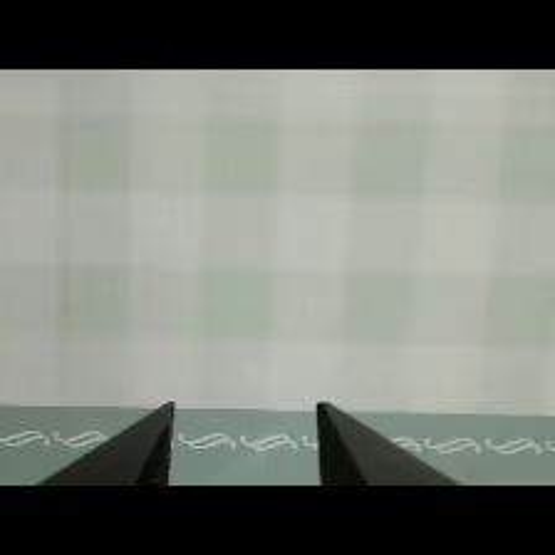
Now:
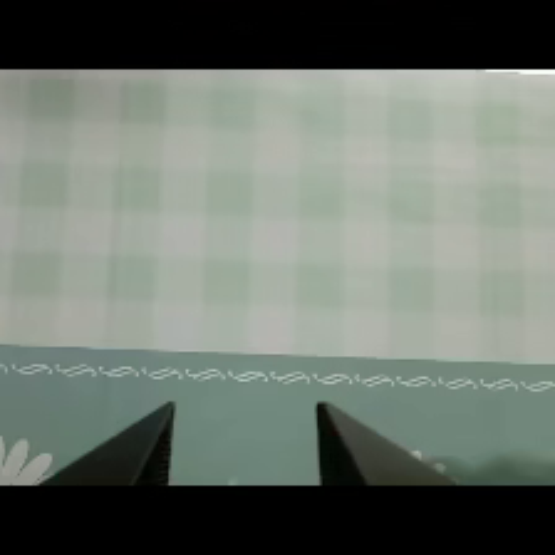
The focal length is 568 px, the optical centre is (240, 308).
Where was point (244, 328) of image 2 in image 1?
[260, 375]
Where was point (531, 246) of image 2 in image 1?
out of view
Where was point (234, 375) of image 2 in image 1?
[247, 441]
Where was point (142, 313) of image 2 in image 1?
[112, 355]
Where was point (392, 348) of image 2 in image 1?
[475, 401]
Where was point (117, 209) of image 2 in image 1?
[64, 194]
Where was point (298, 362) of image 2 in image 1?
hidden
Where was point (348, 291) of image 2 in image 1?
[416, 318]
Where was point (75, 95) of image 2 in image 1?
out of view
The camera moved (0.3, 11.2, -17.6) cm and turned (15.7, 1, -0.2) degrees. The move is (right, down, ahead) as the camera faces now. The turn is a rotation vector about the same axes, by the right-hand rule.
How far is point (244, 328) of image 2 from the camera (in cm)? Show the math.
Same point in image 1: (260, 375)
Lens distortion: small
Without the rotation = (260, 375) rotated by (-15.7, -1, 0.2) degrees = (251, 542)
Disparity in y = 542 - 328 = 214 px
Pixels from centre = 542 - 308 = 234 px
Depth = (focal length · move down - pixels from centre · move ahead) / disparity = (568 · 11.2 - 234 · (-17.6)) / 214 = (6361.6 - (-4118.4)) / 214 = 10480 / 214 = 49.0 cm
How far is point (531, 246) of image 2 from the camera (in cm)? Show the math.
Same point in image 1: out of view, so can't triangulate
Estimated depth ≈ 51.0 cm
